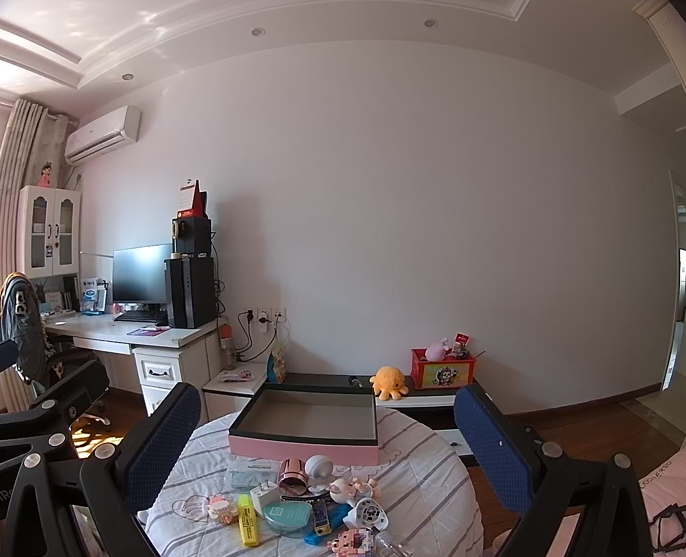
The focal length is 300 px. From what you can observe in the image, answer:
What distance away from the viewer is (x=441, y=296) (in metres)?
1.688

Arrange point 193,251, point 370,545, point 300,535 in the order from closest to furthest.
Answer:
point 370,545, point 300,535, point 193,251

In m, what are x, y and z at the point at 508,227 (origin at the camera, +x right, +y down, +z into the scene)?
(1.013, -0.328, 1.648)

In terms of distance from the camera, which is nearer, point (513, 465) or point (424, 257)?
point (513, 465)

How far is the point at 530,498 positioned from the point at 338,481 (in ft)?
1.331

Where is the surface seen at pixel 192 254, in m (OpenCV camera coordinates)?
(-0.792, -0.140, 1.465)

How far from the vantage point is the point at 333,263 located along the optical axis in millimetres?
1711

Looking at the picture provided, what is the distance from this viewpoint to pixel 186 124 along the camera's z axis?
1.725 metres

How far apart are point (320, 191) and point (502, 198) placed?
111.0cm

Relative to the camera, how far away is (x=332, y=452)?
47.9cm

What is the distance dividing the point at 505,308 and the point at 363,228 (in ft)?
3.253

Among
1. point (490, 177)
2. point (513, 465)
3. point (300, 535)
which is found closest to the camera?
point (513, 465)

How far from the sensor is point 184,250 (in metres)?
1.457

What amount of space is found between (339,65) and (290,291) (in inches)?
59.67

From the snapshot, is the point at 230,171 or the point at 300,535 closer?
the point at 300,535

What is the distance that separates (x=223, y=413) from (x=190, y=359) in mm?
343

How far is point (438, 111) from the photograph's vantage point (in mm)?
1637

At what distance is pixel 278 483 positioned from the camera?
0.390 metres

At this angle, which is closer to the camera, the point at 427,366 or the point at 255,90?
the point at 427,366

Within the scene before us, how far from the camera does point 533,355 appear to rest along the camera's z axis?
166.8 centimetres

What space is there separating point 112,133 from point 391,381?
2541mm

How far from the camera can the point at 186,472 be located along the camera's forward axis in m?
0.408

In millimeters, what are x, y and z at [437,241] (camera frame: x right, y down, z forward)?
(541, -217, 1677)
